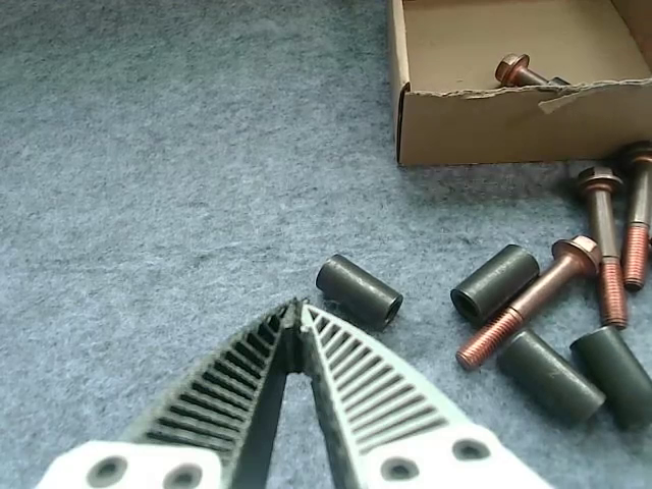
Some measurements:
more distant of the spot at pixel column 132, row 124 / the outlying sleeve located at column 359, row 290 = The spot at pixel column 132, row 124
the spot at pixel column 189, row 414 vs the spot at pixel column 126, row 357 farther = The spot at pixel column 126, row 357
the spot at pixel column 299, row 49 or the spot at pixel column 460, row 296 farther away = The spot at pixel column 299, row 49
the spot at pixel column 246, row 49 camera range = 31.1 cm
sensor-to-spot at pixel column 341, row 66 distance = 29.2 cm
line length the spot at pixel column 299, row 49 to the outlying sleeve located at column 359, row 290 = 19.1 cm
